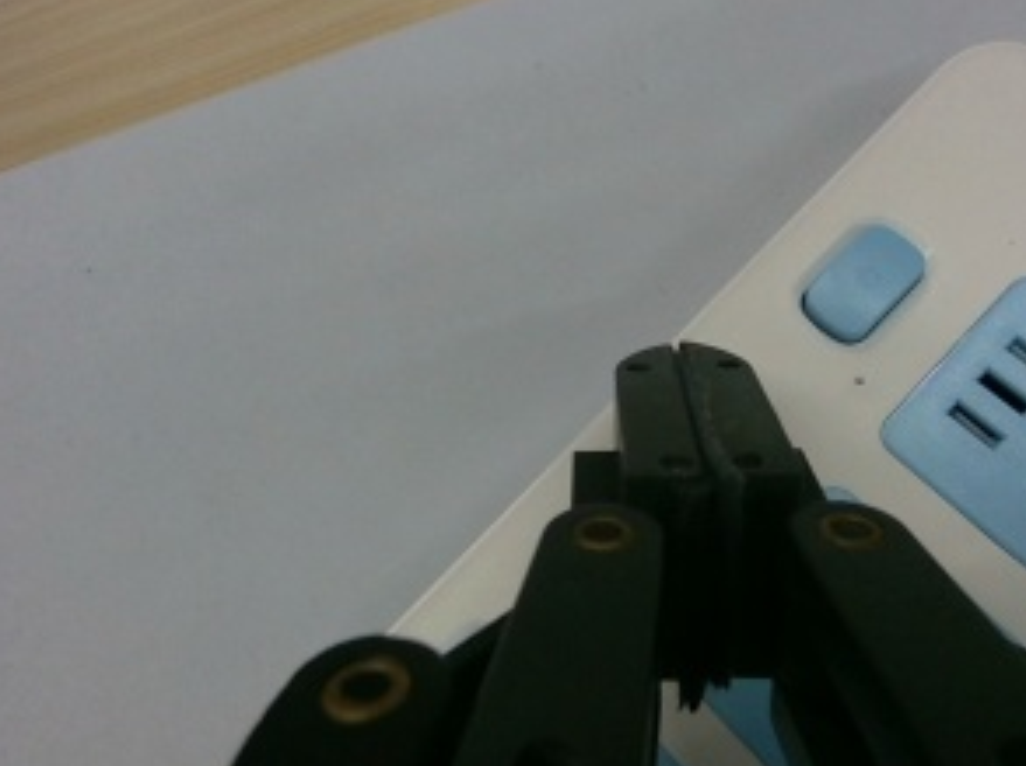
Input: Pushing it away from the image centre, which direction does the switch go: left or right?
Output: Right.
Input: A vertical line starts at the photo's centre and slides sideways. To cross the power strip before reaching a side edge, which way should it slide, right or left?
Output: Right.
Input: On a centred gripper, which side is a bumper pad against the switch least needed, right or left?
Output: Left.
